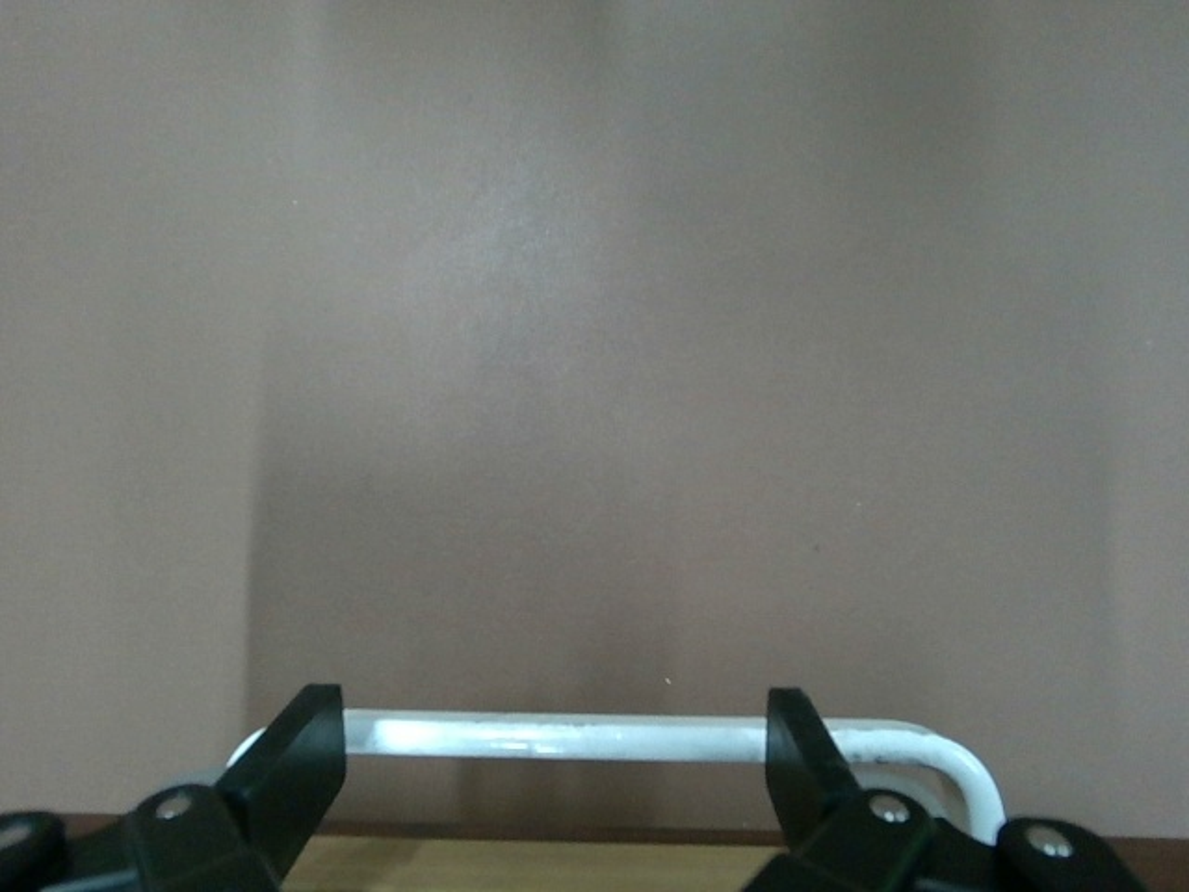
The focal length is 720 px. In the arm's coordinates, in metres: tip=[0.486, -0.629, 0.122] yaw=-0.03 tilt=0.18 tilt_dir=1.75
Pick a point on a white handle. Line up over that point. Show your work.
White handle: pixel (632, 736)
Where the gripper would land: (555, 726)
Error right in the image ≈ 0.017 m
Error up in the image ≈ -0.002 m
Image right, in the arm's axes = (cos(yaw), sin(yaw)) = (cos(-0.03), sin(-0.03)) = (1.000, -0.030)
Image up, in the arm's axes = (-sin(yaw), cos(yaw)) = (0.030, 1.000)
Move = error right × image right + error up × image up = 0.017 × (1.000, -0.030) + (-0.002) × (0.030, 1.000) = (0.017, -0.003) m
Goal = tip + move = (0.486, -0.629) + (0.017, -0.003) = (0.503, -0.632) m
Distance to move = √(0.017² + (-0.003)²) = 0.017 m
Lined up already (within 0.02 m)? 0.017 < 0.02, so yes
